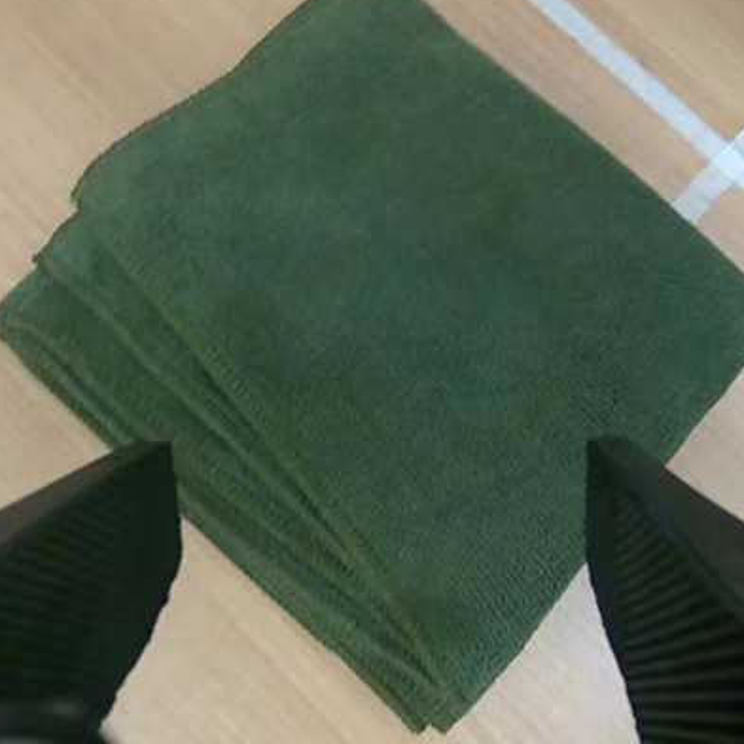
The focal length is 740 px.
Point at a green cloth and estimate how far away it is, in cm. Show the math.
Location: (360, 275)
Edges: (199, 527), (564, 119)
Apparent size = sqrt((564 - 199)^2 + (527 - 119)^2) = 547 px
Real size: about 17.9 cm
Distance = focal length * real size / apparent size = 740 * 17.9 / 547 = 24.2 cm
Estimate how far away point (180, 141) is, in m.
0.24
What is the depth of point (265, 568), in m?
0.22
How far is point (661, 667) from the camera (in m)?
0.09
